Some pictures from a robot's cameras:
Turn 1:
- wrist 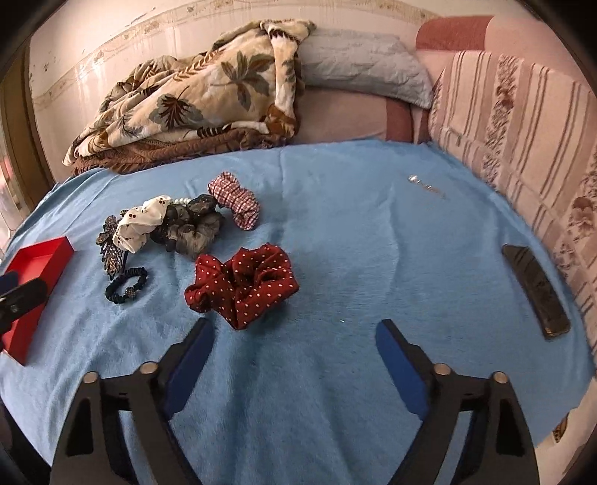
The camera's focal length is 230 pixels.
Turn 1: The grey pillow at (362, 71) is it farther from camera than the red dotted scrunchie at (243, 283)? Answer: Yes.
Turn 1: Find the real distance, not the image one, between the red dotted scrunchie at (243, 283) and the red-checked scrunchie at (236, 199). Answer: 119 mm
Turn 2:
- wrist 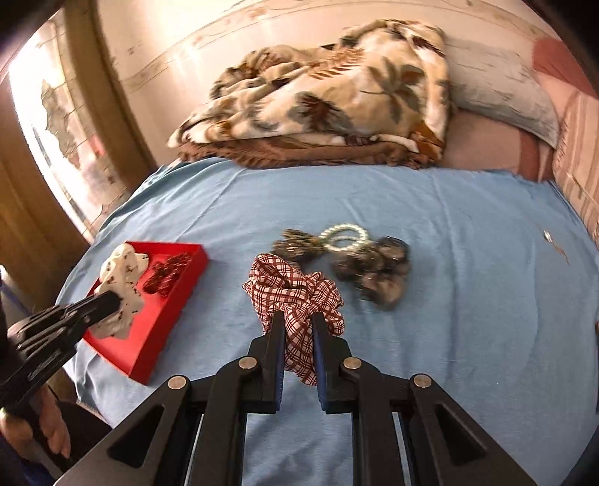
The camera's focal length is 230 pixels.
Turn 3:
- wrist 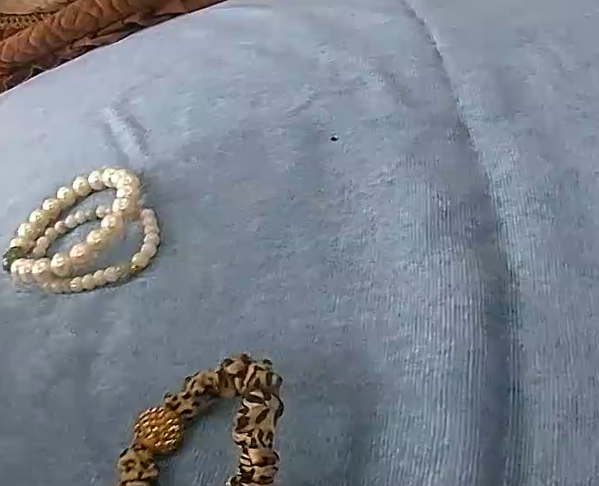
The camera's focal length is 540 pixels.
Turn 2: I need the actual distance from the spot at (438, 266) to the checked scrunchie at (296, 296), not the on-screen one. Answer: My estimate is 241 mm.
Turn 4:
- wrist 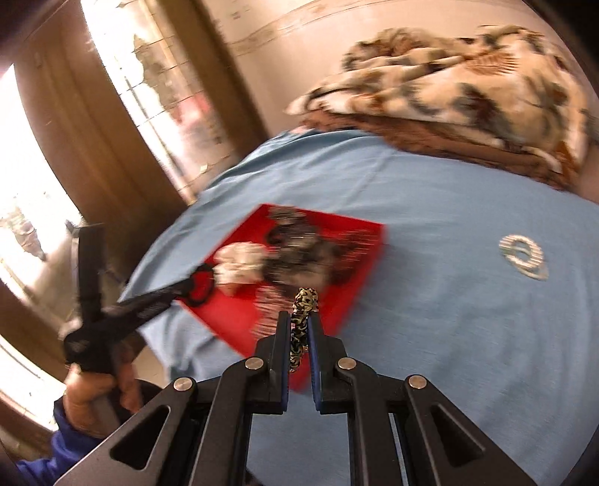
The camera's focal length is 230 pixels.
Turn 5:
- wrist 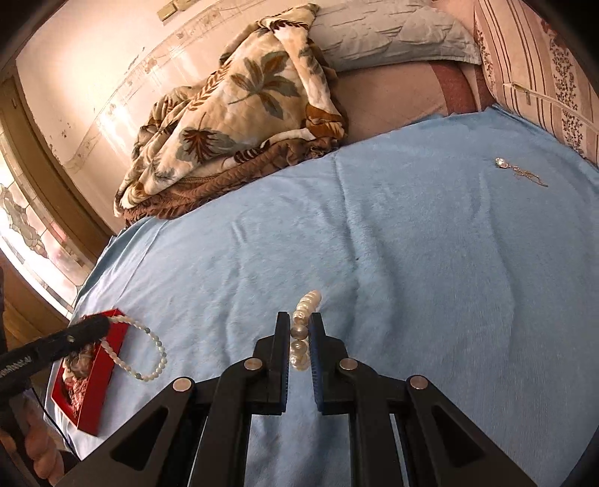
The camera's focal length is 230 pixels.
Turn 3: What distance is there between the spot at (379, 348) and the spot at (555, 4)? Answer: About 246 mm, straight-line.
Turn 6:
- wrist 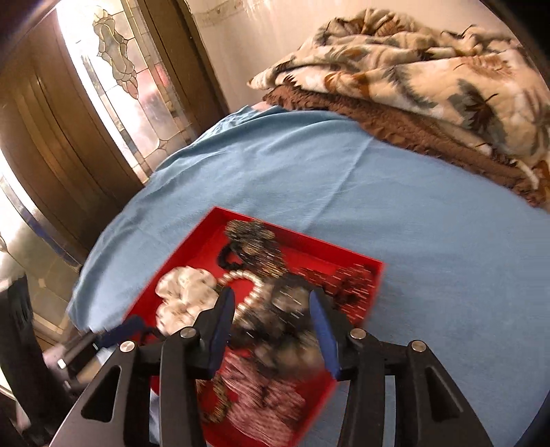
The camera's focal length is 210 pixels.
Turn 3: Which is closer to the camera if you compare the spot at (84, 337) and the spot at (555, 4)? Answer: The spot at (84, 337) is closer.
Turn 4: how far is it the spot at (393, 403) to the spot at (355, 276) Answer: About 200 mm.
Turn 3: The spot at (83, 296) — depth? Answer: It's 196 mm away.
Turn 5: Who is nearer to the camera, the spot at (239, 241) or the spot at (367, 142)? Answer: The spot at (239, 241), it seems.
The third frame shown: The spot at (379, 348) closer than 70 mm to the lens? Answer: No.
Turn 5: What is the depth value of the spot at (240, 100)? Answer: About 365 mm.
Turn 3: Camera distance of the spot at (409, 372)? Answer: 136 mm.
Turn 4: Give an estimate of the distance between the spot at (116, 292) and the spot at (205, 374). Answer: I'd say 872 mm.
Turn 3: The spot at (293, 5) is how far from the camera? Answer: Around 347 mm.
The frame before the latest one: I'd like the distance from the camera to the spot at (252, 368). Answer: Maybe 74 mm.
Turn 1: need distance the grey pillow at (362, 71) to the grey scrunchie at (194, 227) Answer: The distance is about 530 mm.
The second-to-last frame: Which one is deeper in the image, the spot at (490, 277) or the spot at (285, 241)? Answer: The spot at (285, 241), I'd say.
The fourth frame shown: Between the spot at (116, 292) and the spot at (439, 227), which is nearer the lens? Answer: Going with the spot at (439, 227).
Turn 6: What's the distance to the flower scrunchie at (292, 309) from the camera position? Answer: That's 154 mm.
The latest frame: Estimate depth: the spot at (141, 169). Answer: 756 mm.
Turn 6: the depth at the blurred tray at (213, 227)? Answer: Approximately 302 mm.
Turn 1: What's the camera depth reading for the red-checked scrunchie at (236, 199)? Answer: Looks like 261 mm.
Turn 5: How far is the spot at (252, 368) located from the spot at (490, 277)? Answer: My estimate is 185 mm.
